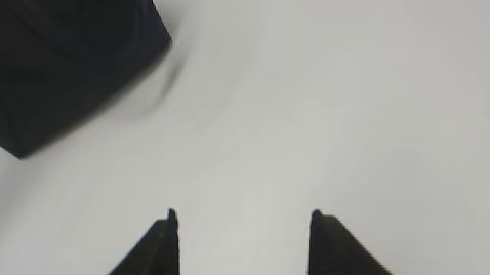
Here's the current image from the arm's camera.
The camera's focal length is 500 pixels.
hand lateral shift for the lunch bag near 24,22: left: 176 mm
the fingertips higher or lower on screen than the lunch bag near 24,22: lower
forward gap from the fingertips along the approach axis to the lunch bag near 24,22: 333 mm
